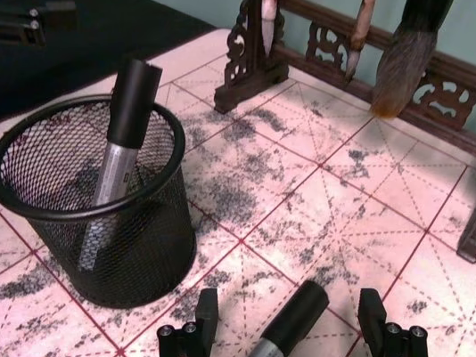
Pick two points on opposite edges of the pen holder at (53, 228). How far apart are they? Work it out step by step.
Physical size ≈ 12.8 cm
Opposite edges: (42, 108), (186, 272)
Apparent size = sqrt((186 - 42)^2 + (272 - 108)^2) = 218 px
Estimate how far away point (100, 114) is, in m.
0.21
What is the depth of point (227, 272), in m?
0.24
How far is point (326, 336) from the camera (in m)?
0.21
